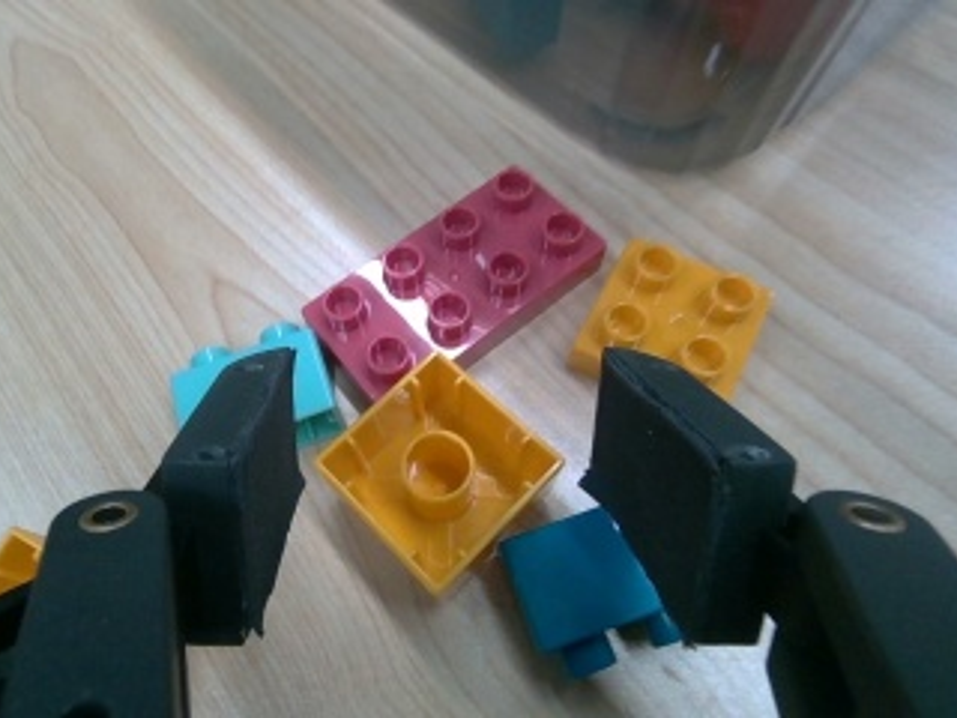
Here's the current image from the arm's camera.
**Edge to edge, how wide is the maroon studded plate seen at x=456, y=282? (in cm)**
Probably around 3.2 cm.

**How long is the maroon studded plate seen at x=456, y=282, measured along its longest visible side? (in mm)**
Approximately 62 mm.

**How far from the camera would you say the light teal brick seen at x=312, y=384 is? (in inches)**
Maybe 5.1 in.

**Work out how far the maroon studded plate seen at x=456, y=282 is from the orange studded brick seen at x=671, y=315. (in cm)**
roughly 4.6 cm

